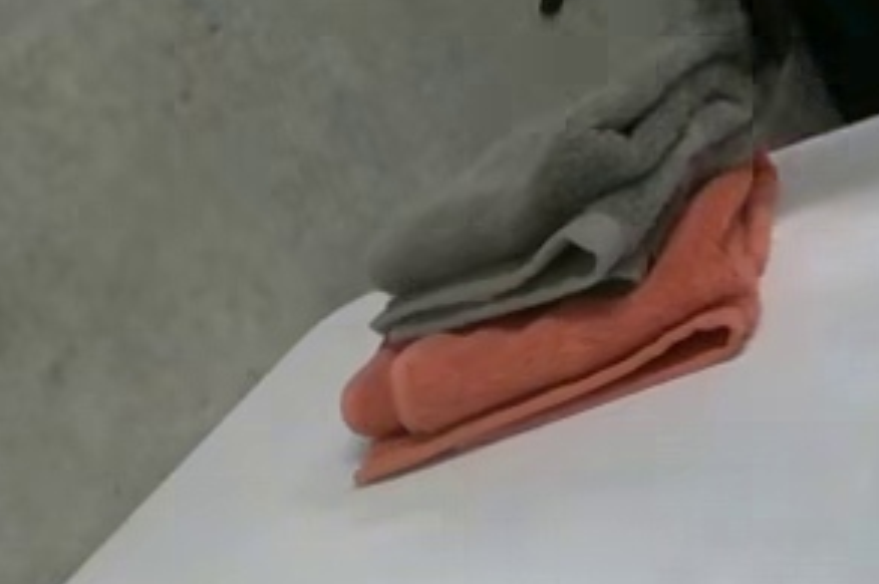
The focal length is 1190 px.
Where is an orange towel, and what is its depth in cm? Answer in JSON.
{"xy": [434, 398], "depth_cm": 57.6}
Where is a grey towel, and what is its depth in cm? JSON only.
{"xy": [567, 209], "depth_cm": 56.8}
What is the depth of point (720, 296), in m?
0.53
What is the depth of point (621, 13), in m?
1.52
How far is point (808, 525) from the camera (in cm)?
39.8
